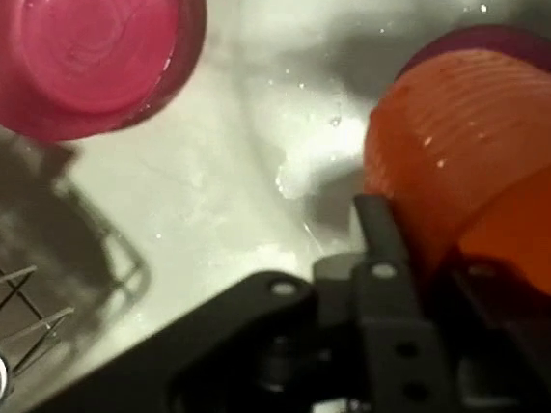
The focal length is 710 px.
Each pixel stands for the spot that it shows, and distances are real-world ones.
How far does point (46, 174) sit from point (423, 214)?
275 mm

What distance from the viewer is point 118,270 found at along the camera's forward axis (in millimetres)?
375

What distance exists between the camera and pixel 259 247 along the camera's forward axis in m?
0.363

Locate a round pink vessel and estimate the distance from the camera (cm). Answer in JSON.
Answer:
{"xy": [81, 14], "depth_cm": 36.4}

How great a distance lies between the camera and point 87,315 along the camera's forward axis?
0.374 meters

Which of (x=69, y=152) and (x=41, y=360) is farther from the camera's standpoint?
(x=69, y=152)

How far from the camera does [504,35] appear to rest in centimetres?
25.8

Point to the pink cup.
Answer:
[501, 38]

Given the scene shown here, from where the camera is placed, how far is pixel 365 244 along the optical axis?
14.7cm

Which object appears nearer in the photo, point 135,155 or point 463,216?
point 463,216

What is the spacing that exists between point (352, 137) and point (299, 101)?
0.105 feet

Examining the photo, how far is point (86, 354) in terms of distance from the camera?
0.367 metres

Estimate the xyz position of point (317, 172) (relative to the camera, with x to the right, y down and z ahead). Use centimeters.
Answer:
(2.1, -1.7, 35.4)

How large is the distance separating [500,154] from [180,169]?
242mm

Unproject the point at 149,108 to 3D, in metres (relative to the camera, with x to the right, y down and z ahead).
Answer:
(-0.066, -0.052, 0.368)

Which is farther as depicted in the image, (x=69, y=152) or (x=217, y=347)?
(x=69, y=152)

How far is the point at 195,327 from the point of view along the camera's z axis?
4.36 inches

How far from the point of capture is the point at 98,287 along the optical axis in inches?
14.78

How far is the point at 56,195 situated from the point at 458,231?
28.4cm

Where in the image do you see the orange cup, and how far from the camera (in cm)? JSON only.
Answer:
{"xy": [457, 139], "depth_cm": 15.8}
